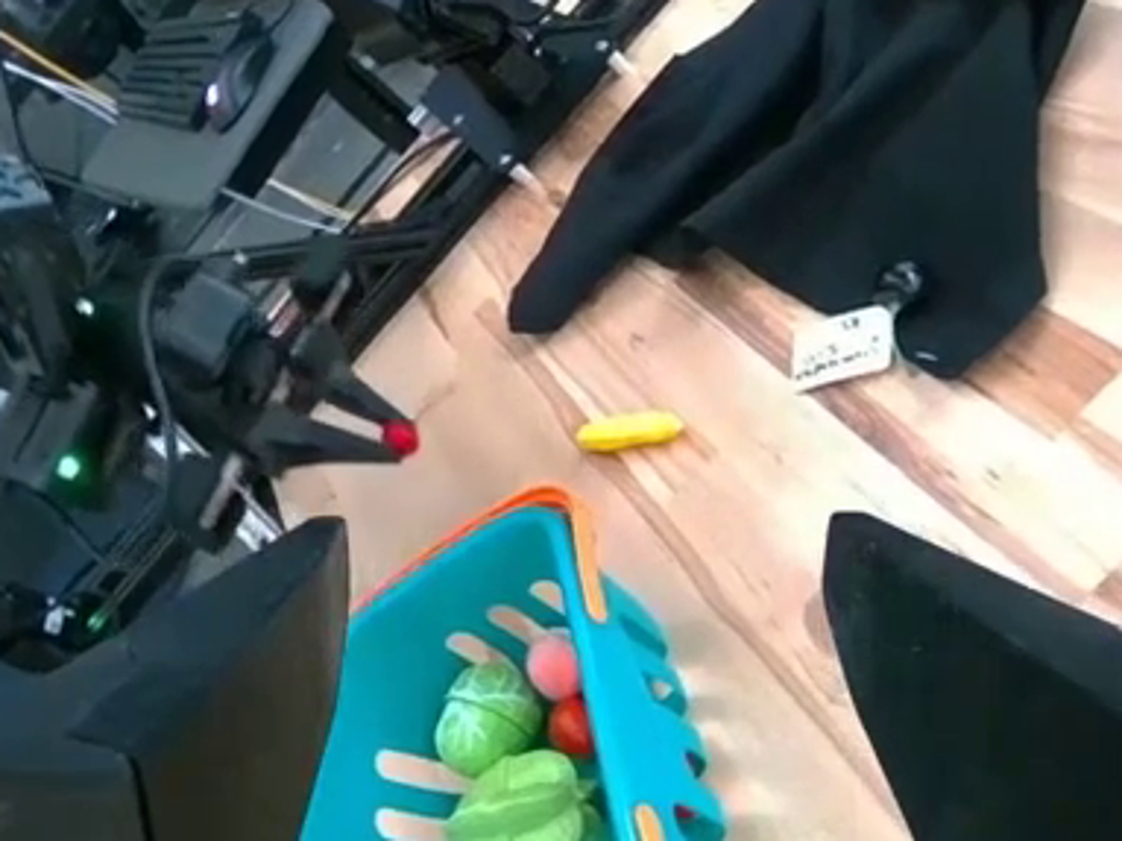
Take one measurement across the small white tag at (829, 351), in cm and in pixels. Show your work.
Physical size ≈ 4.9 cm
Edges: (791, 362), (893, 334)
Size in pixels = √((893 - 791)² + (362 - 334)²) = 106 px
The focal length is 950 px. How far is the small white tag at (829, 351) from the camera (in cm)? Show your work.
Distance from the camera = focal length · physical size / size in pixels = 950 · 4.9 / 106 = 43.9 cm
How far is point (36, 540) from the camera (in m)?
1.833
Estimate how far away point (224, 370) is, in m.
0.502
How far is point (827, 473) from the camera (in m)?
0.418
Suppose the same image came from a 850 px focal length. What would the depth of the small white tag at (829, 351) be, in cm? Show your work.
Distance from the camera = focal length · physical size / size in pixels = 850 · 4.9 / 106 = 39.3 cm
